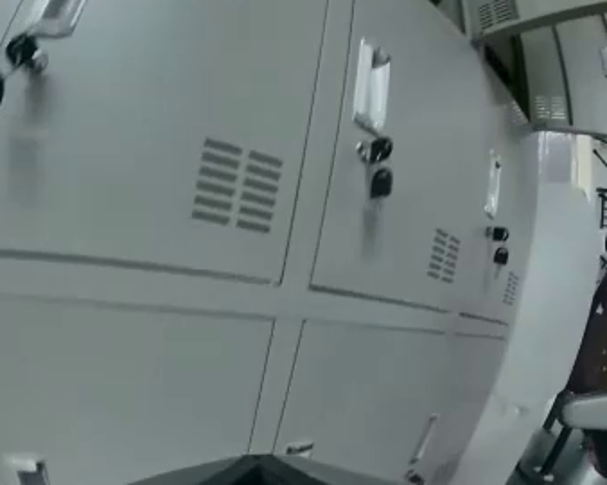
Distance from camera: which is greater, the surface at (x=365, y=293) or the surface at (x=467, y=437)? surface at (x=467, y=437)
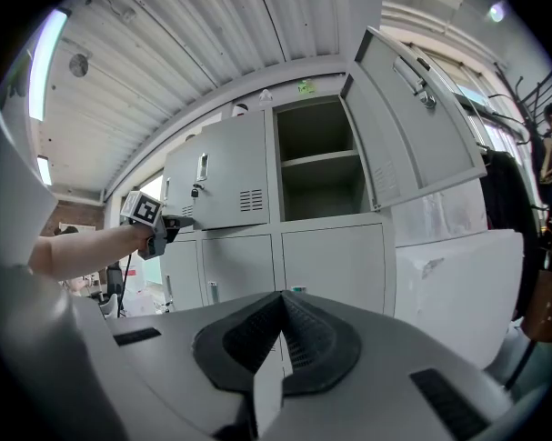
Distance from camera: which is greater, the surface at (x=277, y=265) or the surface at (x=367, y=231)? surface at (x=277, y=265)
